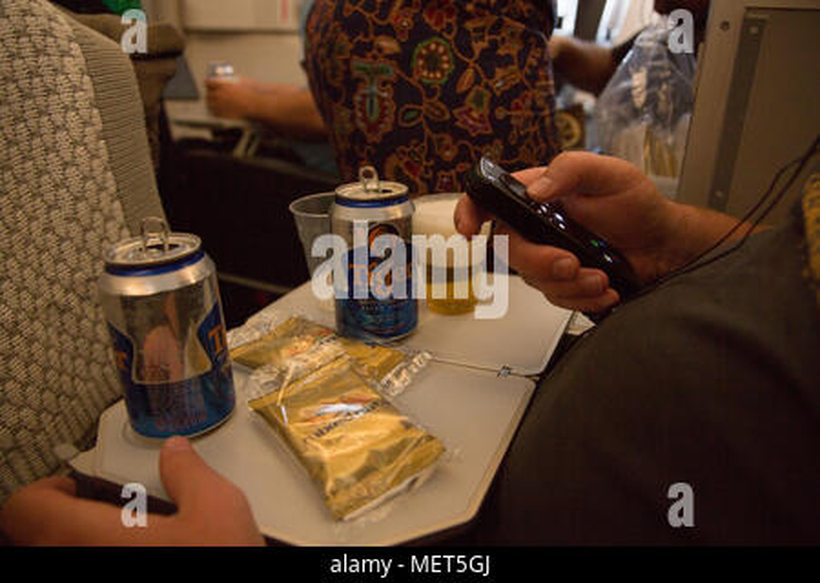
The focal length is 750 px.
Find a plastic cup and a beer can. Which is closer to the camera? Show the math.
Plastic cup: pixel (447, 263), depth ≈ 57.1 cm
Beer can: pixel (168, 332), depth ≈ 39.6 cm
Compare the depths: 39.6 < 57.1
Closer to the camera: beer can
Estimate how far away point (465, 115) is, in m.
0.731
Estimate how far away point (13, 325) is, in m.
0.460
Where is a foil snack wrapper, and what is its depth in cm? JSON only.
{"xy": [317, 352], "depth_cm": 49.0}
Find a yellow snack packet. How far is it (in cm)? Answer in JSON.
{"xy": [348, 438], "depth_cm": 41.2}
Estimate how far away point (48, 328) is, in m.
0.484
